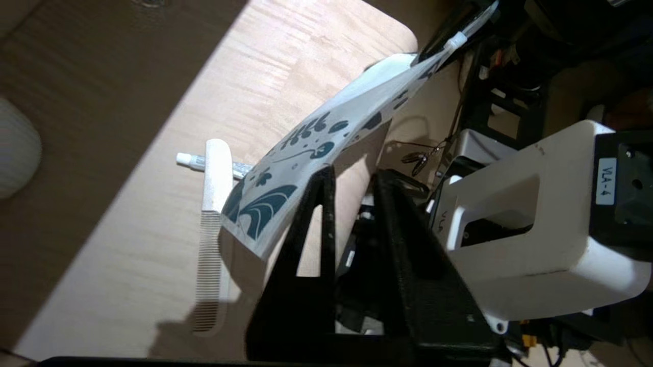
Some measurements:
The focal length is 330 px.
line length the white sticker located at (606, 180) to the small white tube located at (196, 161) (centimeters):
32
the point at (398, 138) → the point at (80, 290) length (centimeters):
112
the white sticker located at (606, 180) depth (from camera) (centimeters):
24
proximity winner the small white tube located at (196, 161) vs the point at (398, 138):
small white tube located at (196, 161)
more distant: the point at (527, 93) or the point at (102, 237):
point at (527, 93)
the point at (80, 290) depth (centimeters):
25
